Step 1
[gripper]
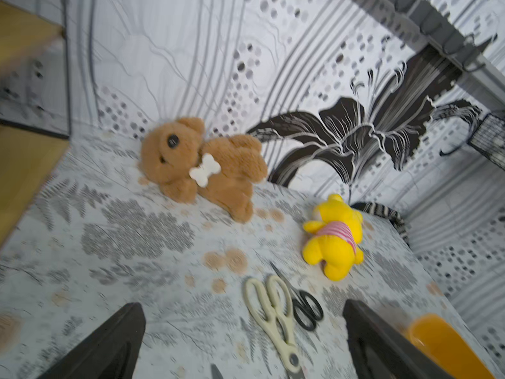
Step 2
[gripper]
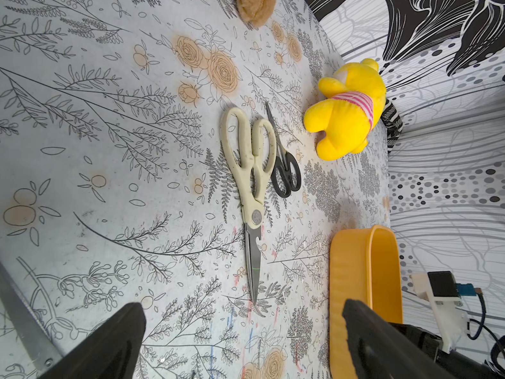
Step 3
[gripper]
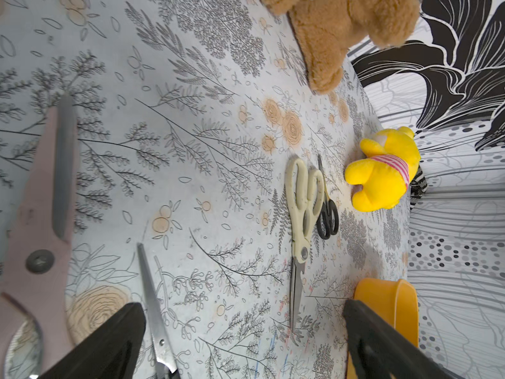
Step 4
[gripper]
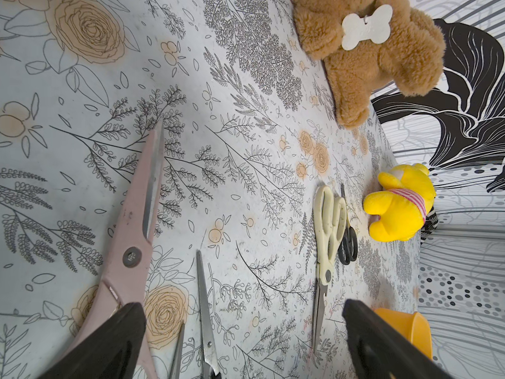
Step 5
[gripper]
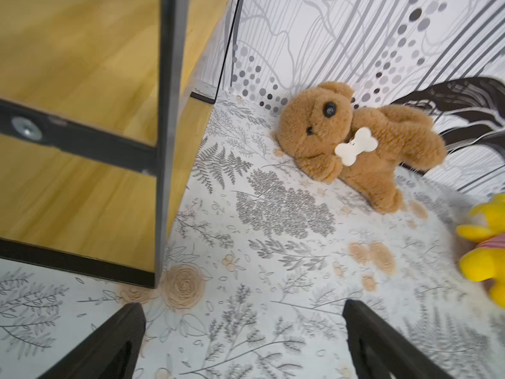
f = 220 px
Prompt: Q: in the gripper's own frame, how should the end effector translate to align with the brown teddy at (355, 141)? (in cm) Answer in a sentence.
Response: Translate 17.2 cm to the right and 0.1 cm up.

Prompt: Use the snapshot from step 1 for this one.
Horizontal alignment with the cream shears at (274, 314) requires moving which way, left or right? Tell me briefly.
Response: Right.

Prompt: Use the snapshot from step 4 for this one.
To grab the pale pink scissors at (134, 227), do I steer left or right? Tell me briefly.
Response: Going by the photo, left.

